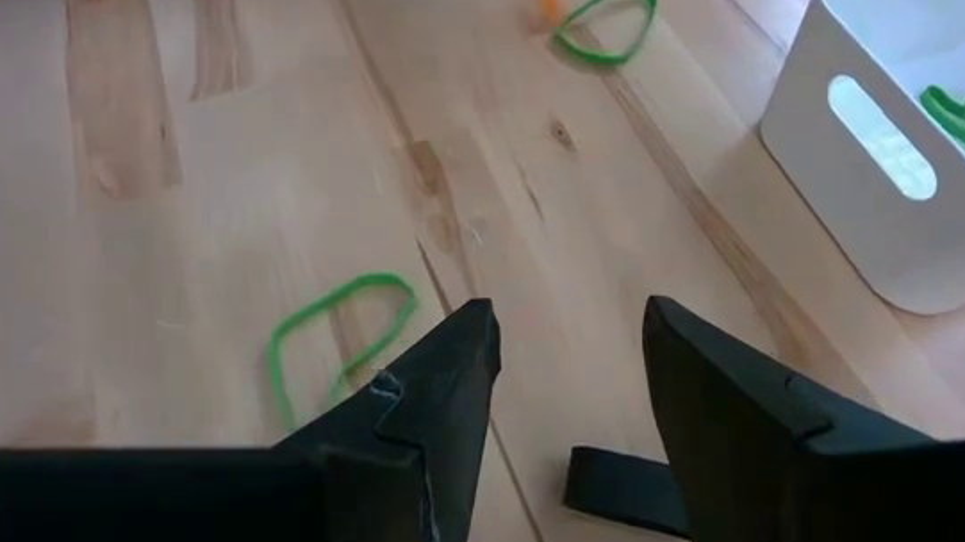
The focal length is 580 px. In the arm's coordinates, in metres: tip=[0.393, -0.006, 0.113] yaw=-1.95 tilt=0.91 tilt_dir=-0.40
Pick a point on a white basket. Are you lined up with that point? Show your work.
White basket: pixel (930, 13)
Going straight down, the gripper lands at: (549, 452)
Error right in the image ≈ 0.196 m
Error up in the image ≈ 0.203 m
Image right, in the arm's axes = (cos(yaw), sin(yaw)) = (cos(-1.95), sin(-1.95)) = (-0.370, -0.929)
Image up, in the arm's axes = (-sin(yaw), cos(yaw)) = (0.929, -0.370)
Move = error right × image right + error up × image up = 0.196 × (-0.370, -0.929) + 0.203 × (0.929, -0.370) = (0.116, -0.257) m
Goal = tip + move = (0.393, -0.006) + (0.116, -0.257) = (0.509, -0.263) m
Length of the move = √(0.116² + (-0.257)²) = 0.282 m
Lined up (within 0.02 m)? 0.282 ≥ 0.02, so no
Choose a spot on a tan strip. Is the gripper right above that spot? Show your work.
Tan strip: pixel (129, 156)
Going straight down, the gripper lands at: (549, 452)
Error right in the image ≈ -0.191 m
Error up in the image ≈ 0.126 m
Image right, in the arm's axes = (cos(yaw), sin(yaw)) = (cos(-1.95), sin(-1.95)) = (-0.370, -0.929)
Image up, in the arm's axes = (-sin(yaw), cos(yaw)) = (0.929, -0.370)
Move = error right × image right + error up × image up = -0.191 × (-0.370, -0.929) + 0.126 × (0.929, -0.370) = (0.188, 0.131) m
Goal = tip + move = (0.393, -0.006) + (0.188, 0.131) = (0.581, 0.125) m
Length of the move = √(0.188² + 0.131²) = 0.229 m
Lined up (within 0.02 m)? 0.229 ≥ 0.02, so no
